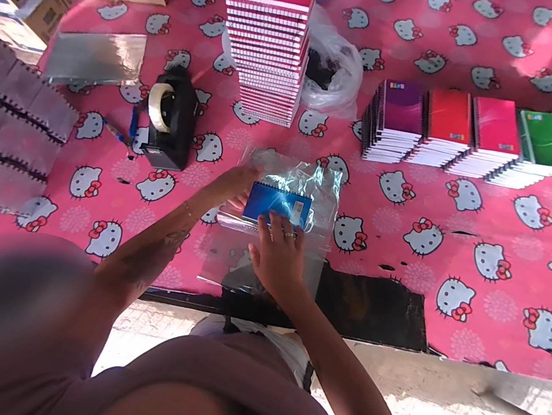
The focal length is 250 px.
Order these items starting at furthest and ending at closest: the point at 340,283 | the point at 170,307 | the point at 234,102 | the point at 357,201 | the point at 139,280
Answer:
the point at 170,307 → the point at 234,102 → the point at 357,201 → the point at 340,283 → the point at 139,280

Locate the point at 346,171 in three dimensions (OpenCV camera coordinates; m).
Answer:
(0.174, -0.089, 0.610)

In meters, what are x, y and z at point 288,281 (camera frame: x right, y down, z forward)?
(0.022, 0.128, 0.428)

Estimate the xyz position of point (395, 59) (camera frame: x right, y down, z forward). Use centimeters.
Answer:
(34.7, -42.9, 71.7)

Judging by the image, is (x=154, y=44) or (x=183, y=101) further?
(x=154, y=44)

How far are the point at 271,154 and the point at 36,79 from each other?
0.53 meters

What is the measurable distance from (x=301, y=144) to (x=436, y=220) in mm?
370

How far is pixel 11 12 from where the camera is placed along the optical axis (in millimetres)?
1513

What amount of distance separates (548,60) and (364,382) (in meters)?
1.02

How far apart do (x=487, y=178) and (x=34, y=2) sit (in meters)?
2.59

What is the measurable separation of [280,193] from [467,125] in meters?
0.42

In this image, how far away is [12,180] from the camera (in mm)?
525

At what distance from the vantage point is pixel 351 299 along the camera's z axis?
20.71 inches

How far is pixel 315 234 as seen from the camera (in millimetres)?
557

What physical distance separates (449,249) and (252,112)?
0.58 m

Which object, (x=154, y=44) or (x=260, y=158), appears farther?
(x=154, y=44)

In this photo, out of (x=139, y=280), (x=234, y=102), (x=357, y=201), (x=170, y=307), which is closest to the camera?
(x=139, y=280)

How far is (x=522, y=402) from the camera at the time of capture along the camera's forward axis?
1.30 meters

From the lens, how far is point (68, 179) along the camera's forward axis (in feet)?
1.98

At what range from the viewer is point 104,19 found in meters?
0.77

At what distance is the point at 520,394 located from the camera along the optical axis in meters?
1.30

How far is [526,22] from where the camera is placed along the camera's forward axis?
0.77 m
